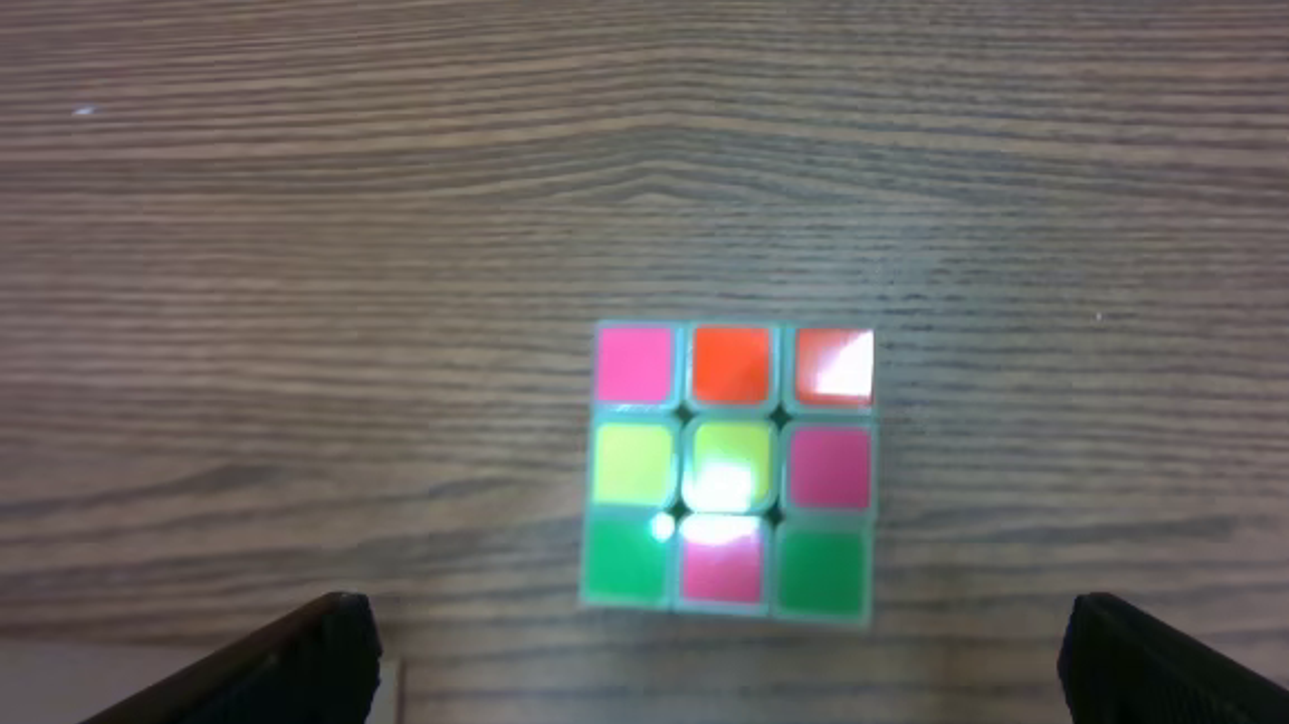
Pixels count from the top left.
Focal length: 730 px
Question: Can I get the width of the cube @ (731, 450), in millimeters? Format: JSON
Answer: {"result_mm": 17}

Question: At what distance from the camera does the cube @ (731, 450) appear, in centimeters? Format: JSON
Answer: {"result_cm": 13.7}

